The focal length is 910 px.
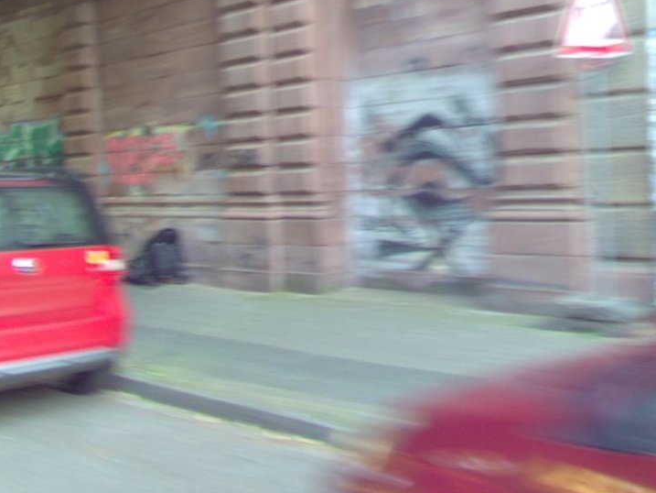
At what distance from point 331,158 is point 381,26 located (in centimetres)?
154

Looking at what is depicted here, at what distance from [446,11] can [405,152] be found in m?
1.54

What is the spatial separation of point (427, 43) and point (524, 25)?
5.58 ft

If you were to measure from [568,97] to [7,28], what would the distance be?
1134cm

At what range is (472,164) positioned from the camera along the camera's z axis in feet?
30.1

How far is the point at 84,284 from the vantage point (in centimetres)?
649

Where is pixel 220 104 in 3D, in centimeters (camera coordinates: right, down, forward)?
(-132, -173, 1161)

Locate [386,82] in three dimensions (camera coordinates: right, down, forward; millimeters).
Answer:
(657, -1762, 9978)

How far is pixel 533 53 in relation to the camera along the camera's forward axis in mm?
7852

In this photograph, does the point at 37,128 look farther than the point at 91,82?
Yes

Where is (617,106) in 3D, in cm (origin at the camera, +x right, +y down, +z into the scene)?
(244, -114, 742)

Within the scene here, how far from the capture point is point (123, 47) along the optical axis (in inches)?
519

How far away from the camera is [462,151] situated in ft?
30.4

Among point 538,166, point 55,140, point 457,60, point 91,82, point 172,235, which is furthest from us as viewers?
point 55,140

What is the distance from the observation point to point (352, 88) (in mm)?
10388

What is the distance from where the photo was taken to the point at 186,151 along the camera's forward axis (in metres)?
12.2

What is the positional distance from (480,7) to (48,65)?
331 inches

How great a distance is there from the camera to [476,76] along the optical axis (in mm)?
9052

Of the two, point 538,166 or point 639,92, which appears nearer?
point 639,92

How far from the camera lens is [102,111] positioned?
45.2 ft

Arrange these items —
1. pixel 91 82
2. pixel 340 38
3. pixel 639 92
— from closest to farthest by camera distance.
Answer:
pixel 639 92
pixel 340 38
pixel 91 82

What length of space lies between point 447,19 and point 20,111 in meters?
9.07

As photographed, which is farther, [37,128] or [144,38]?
[37,128]
